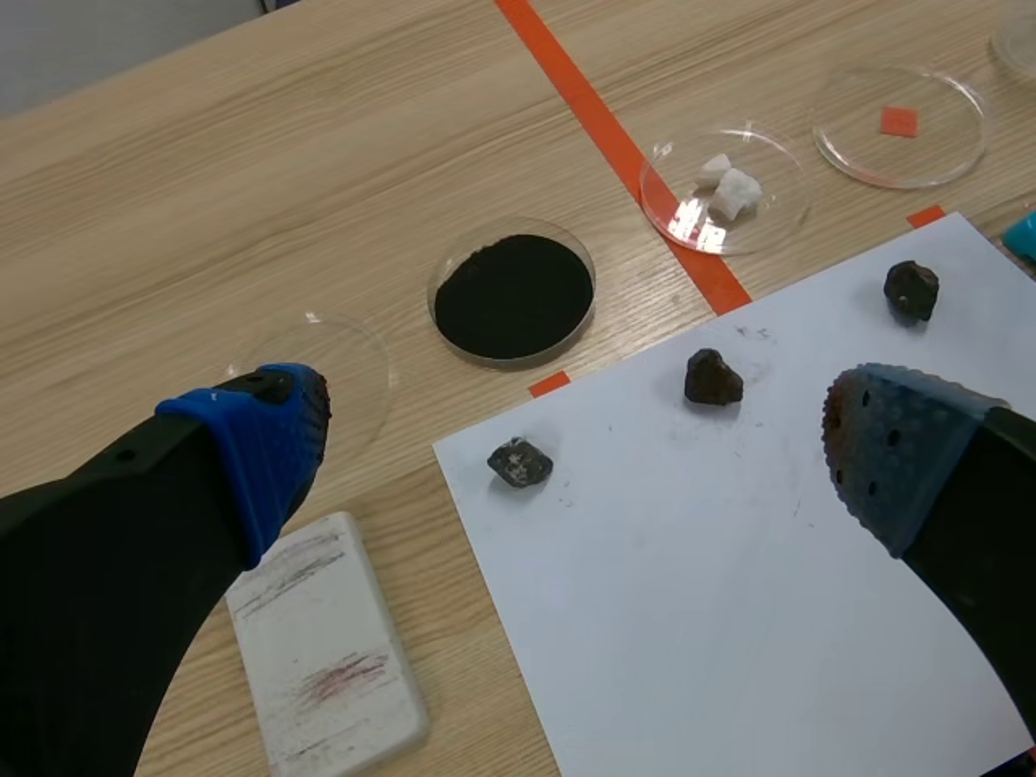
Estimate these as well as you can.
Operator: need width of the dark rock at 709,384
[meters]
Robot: ~0.023 meters
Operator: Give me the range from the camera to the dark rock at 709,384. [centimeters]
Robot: ~28.8 centimeters
